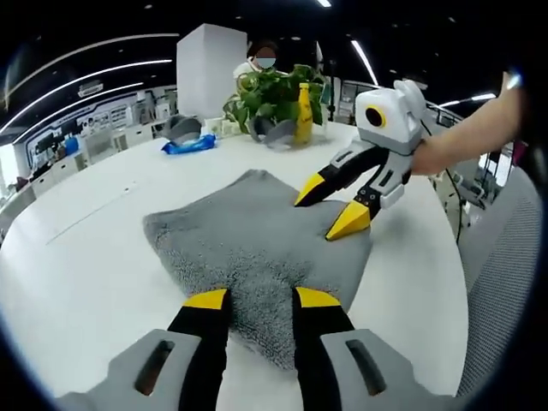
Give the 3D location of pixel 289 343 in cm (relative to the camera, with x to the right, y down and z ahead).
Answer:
(1.3, 7.9, 8.4)

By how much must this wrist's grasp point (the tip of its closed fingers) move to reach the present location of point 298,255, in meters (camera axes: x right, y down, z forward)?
(0.028, -0.012, 0.019)

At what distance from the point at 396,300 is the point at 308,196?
15.3 cm

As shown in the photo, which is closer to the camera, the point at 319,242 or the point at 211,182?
the point at 319,242

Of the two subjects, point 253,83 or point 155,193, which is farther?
point 253,83

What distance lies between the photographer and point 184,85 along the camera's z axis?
268.1cm

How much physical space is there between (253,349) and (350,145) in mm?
243

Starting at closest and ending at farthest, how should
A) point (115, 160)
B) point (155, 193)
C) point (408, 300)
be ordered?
1. point (408, 300)
2. point (155, 193)
3. point (115, 160)

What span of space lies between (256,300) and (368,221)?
0.418 ft

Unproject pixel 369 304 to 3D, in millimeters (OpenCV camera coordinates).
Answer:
(88, 83, 122)

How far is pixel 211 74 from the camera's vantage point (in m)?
2.404

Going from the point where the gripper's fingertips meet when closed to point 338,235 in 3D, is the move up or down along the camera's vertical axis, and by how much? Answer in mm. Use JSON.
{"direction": "up", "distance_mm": 24}

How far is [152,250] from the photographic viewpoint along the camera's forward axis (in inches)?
6.72

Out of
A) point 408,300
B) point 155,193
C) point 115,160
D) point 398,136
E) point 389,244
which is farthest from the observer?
point 115,160

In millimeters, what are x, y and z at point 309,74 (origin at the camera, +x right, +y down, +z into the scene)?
(153, -486, 511)

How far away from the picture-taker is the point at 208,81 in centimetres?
244.1

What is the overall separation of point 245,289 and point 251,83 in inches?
26.41

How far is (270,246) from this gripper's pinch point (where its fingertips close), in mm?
33

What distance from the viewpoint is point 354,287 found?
0.134 metres

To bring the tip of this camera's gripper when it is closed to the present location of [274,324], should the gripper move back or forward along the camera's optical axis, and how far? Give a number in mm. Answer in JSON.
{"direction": "back", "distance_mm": 30}

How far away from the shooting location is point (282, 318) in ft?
0.320

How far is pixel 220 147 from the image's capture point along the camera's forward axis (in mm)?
527

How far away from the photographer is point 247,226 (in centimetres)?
17.1

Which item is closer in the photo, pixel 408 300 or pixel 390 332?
pixel 390 332

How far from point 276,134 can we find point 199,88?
300.2 cm

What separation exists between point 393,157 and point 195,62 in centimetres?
361.7

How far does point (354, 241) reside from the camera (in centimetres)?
16.6
